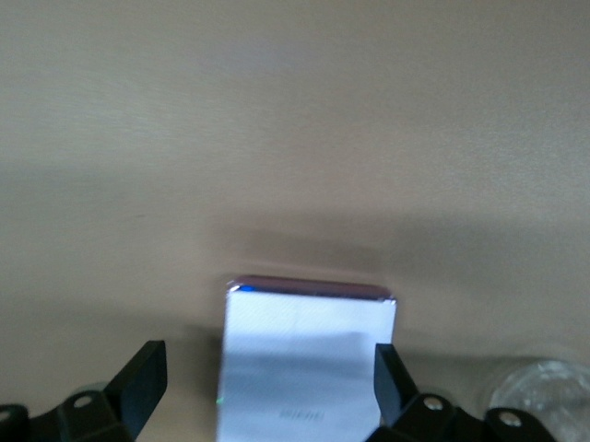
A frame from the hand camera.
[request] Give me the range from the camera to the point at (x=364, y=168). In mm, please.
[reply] About 162 mm
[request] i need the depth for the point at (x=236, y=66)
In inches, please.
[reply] About 6.1 in
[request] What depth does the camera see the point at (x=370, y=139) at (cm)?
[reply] About 16.0 cm
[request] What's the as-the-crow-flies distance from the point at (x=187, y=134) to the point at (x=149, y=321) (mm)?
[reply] About 90 mm
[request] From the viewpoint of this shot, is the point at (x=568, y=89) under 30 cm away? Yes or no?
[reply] Yes
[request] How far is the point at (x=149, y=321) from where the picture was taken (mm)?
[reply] About 171 mm
